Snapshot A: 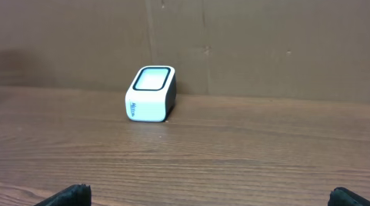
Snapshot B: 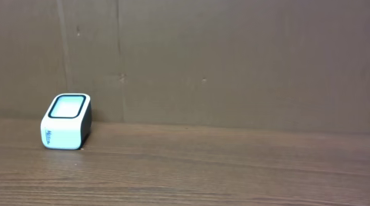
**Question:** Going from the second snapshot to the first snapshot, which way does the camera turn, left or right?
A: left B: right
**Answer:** A: left

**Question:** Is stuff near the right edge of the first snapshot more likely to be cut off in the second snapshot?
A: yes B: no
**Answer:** B: no

